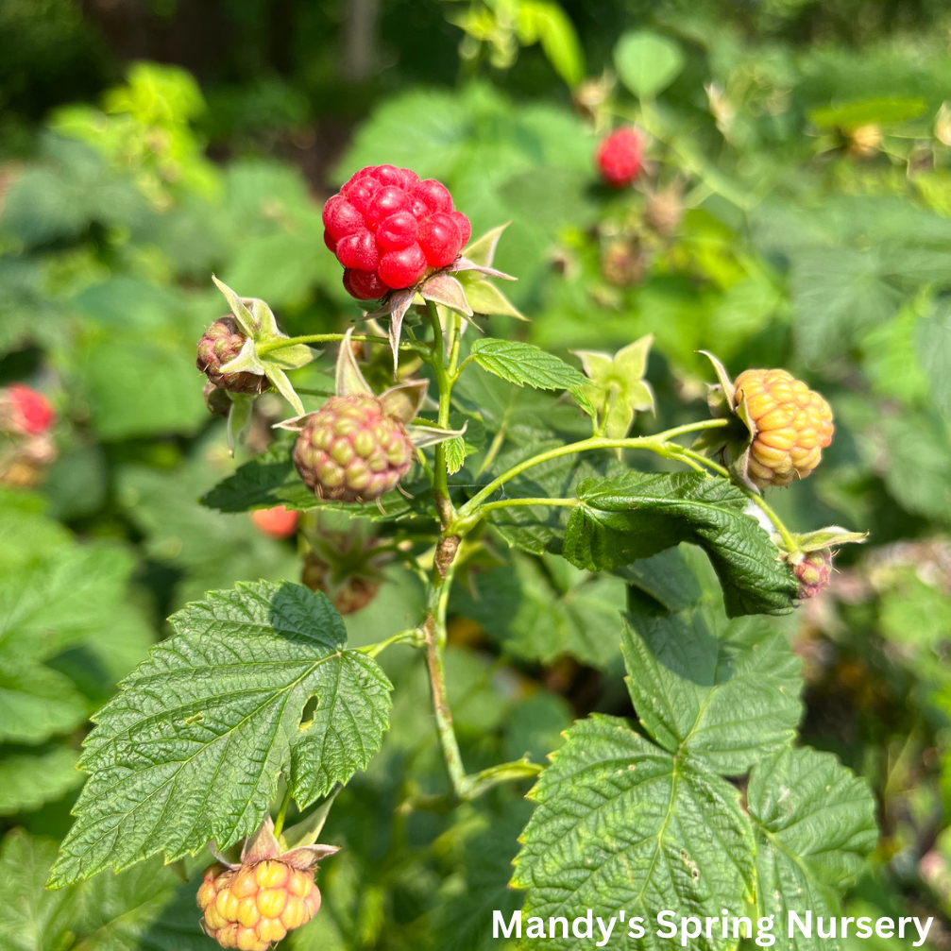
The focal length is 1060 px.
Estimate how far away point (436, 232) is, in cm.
13.7
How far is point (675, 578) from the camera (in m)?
0.168
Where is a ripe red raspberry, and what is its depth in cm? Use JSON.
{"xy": [392, 230], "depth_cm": 13.4}
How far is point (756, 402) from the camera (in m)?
0.152
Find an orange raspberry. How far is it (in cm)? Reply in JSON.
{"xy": [784, 426], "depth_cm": 14.9}
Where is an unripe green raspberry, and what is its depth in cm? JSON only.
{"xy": [353, 450], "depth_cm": 12.9}
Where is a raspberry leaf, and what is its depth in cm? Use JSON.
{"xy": [224, 727], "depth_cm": 14.3}
